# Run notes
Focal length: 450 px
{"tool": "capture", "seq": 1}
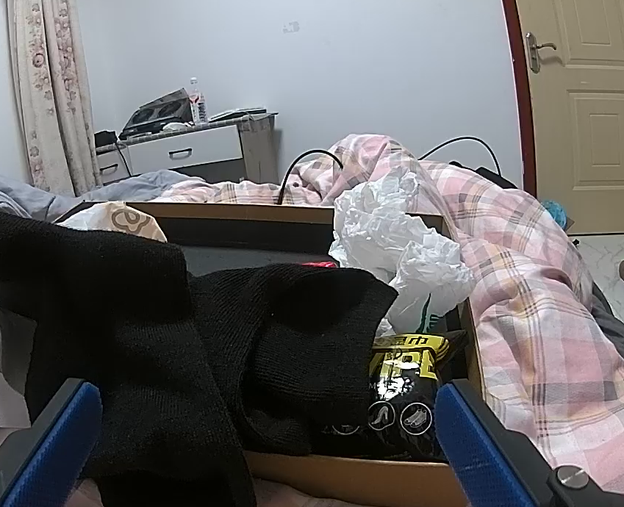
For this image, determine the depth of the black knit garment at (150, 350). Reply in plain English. About 12.9 centimetres.
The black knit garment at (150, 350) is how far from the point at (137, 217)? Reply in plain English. That's roughly 14.9 centimetres.
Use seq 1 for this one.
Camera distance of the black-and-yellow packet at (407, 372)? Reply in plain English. Close to 15.1 centimetres.
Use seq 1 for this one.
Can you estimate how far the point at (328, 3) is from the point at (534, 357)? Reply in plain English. That's roughly 194.5 centimetres.
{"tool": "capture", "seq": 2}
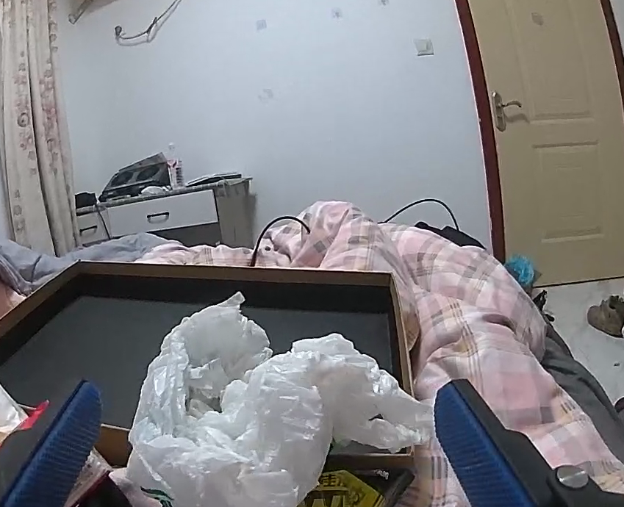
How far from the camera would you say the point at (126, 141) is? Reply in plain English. Approximately 220.8 centimetres.
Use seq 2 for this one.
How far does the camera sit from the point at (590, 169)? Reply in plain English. It's 182.6 centimetres away.
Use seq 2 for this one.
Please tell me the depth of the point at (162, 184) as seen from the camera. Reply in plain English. It's 195.9 centimetres away.
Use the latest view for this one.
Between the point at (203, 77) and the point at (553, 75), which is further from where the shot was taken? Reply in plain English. The farther one is the point at (203, 77).
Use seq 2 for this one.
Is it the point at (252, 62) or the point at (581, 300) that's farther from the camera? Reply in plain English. The point at (252, 62) is the farther one.
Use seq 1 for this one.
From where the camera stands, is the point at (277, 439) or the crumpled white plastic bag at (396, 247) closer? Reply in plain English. I'd say the point at (277, 439).
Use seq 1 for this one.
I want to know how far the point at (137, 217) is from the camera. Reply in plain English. The depth is 25.8 centimetres.
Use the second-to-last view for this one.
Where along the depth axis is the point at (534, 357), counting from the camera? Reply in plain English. Roughly 26.0 centimetres from the viewpoint.
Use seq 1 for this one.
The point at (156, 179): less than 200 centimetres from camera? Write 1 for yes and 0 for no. 1
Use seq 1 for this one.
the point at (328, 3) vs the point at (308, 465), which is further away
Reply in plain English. It's the point at (328, 3).
